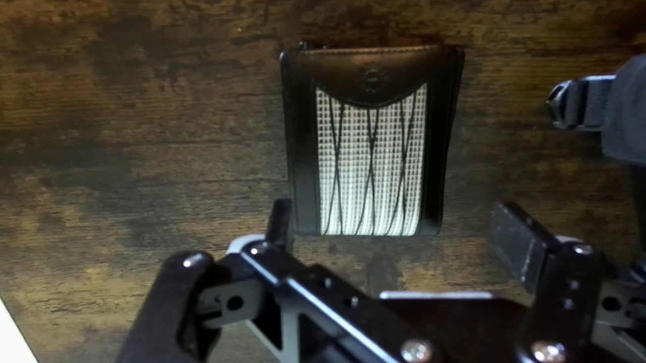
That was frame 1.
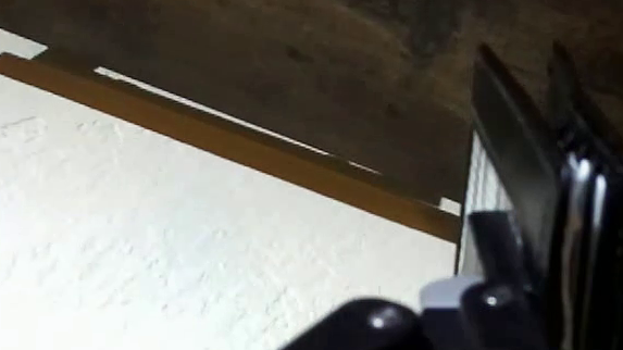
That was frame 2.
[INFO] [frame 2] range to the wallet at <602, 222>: 5.1 in
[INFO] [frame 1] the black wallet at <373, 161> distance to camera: 8.0 in
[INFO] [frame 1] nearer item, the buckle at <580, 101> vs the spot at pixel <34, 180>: The buckle at <580, 101>
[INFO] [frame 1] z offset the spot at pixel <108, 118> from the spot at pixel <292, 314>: 5.1 in
